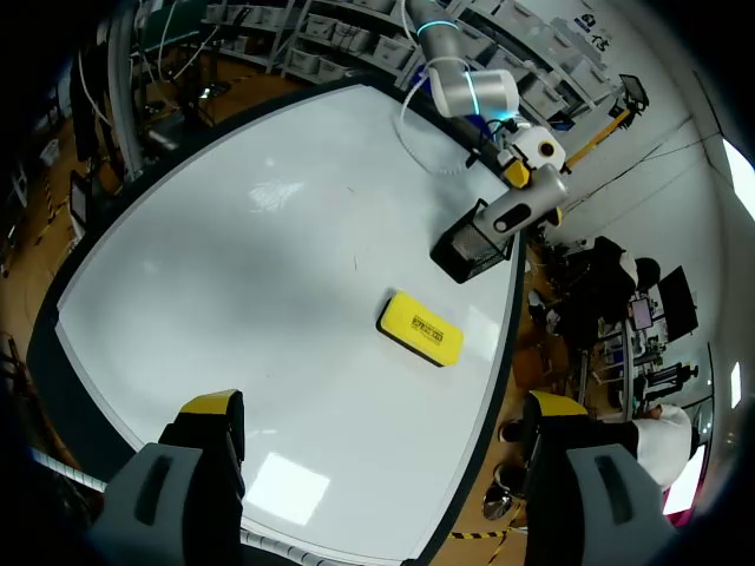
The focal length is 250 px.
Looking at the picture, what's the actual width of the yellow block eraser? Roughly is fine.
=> ~5 cm
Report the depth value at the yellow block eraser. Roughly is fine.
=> ~29 cm
